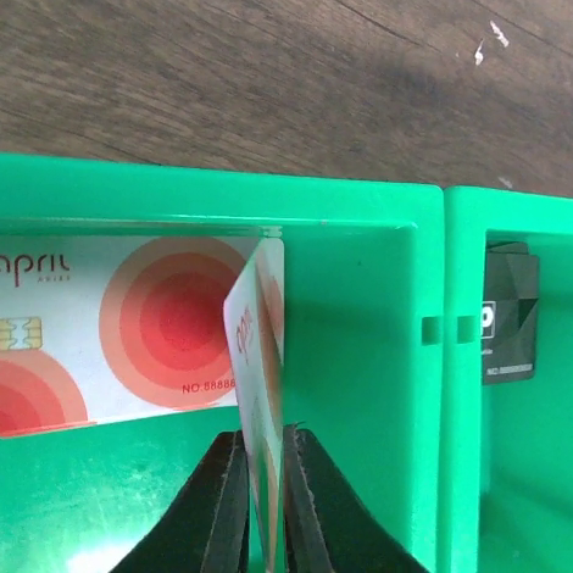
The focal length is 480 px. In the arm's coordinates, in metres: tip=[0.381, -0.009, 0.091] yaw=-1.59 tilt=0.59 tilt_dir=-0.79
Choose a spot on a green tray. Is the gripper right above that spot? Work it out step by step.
Green tray: at (356, 201)
Spot straight below the gripper: (185, 391)
Error right in the image ≈ 0.025 m
Error up in the image ≈ 0.052 m
Image right, in the arm's axes = (cos(yaw), sin(yaw)) = (cos(-1.59), sin(-1.59)) = (-0.019, -1.000)
Image up, in the arm's axes = (-sin(yaw), cos(yaw)) = (1.000, -0.019)
Move = error right × image right + error up × image up = 0.025 × (-0.019, -1.000) + 0.052 × (1.000, -0.019) = (0.052, -0.026) m
New position = tip + move = (0.381, -0.009) + (0.052, -0.026) = (0.433, -0.035) m
Distance to move = √(0.052² + (-0.026)²) = 0.058 m
Lined up (within 0.02 m)? 0.058 ≥ 0.02, so no
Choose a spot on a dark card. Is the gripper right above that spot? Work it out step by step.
Dark card: at (511, 311)
Spot straight below the gripper: (185, 391)
Error right in the image ≈ 0.137 m
Error up in the image ≈ 0.020 m
Image right, in the arm's axes = (cos(yaw), sin(yaw)) = (cos(-1.59), sin(-1.59)) = (-0.019, -1.000)
Image up, in the arm's axes = (-sin(yaw), cos(yaw)) = (1.000, -0.019)
Move = error right × image right + error up × image up = 0.137 × (-0.019, -1.000) + 0.020 × (1.000, -0.019) = (0.017, -0.137) m
New position = tip + move = (0.381, -0.009) + (0.017, -0.137) = (0.398, -0.146) m
Distance to move = √(0.017² + (-0.137)²) = 0.138 m
Lined up (within 0.02 m)? 0.138 ≥ 0.02, so no
